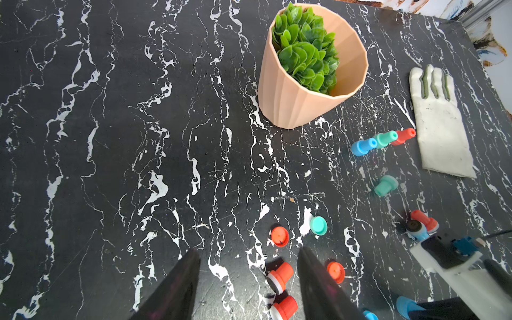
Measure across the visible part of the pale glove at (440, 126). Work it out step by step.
Physical span ≈ 24.2 cm
Edge pixels: (429, 64), (449, 173)
Span in pixels = √((449 - 429)² + (173 - 64)²) = 111 px
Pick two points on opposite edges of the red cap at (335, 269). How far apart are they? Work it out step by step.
Physical span ≈ 3.1 cm
Edge pixels: (330, 263), (343, 279)
Span in pixels = √((343 - 330)² + (279 - 263)²) = 21 px
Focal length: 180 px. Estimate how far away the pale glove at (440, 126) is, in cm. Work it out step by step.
Depth = focal length × physical span / span in pixels = 180 × 24.2 / 111 = 39.2 cm
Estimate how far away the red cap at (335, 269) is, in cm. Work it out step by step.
Depth = focal length × physical span / span in pixels = 180 × 3.1 / 21 = 26.6 cm
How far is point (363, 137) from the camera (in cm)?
35.1
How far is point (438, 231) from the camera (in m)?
0.329
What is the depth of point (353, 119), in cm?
35.7
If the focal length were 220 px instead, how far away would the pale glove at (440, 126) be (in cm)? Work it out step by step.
Depth = focal length × physical span / span in pixels = 220 × 24.2 / 111 = 48.0 cm
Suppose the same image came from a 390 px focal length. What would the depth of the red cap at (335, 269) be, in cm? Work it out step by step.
Depth = focal length × physical span / span in pixels = 390 × 3.1 / 21 = 57.6 cm
